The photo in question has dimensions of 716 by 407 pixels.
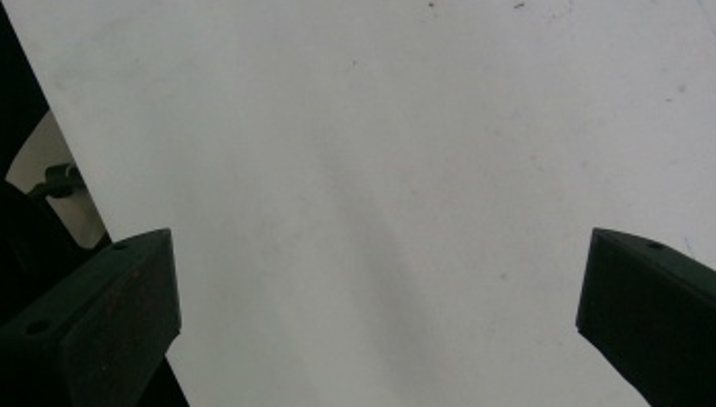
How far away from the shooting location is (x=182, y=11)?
215 mm

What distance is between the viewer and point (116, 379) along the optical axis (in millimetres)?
69

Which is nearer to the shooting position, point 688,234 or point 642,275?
point 642,275

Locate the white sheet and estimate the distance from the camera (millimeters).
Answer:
[366,129], 216 millimeters

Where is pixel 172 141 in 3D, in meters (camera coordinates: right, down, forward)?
(-0.090, -0.030, 0.214)

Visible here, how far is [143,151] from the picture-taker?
21.4 cm

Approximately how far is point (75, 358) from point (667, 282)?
0.299ft

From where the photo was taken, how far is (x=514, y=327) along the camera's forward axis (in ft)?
0.71

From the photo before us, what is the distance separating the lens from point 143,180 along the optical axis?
0.700ft

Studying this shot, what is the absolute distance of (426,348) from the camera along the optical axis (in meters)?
0.21

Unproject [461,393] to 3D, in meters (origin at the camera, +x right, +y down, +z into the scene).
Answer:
(0.050, 0.092, 0.215)

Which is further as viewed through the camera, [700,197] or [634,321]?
[700,197]

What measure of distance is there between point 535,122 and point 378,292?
0.360 feet

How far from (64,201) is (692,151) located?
0.88 meters

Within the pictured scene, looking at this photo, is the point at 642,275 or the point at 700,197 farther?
the point at 700,197

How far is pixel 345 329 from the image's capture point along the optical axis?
0.21 metres

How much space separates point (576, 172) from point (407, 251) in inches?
3.49

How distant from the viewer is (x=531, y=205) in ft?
0.71
